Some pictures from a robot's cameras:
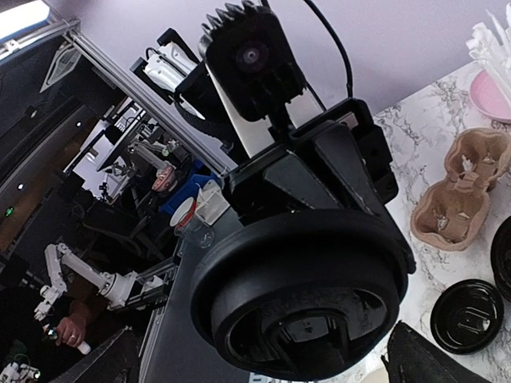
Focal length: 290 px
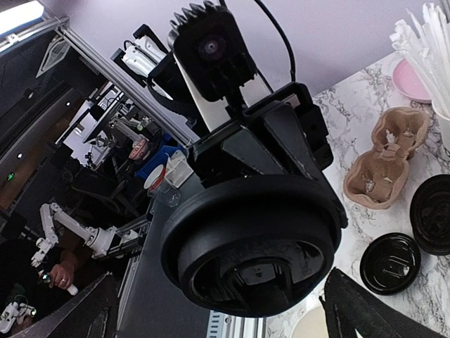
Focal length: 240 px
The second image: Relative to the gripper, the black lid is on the right.
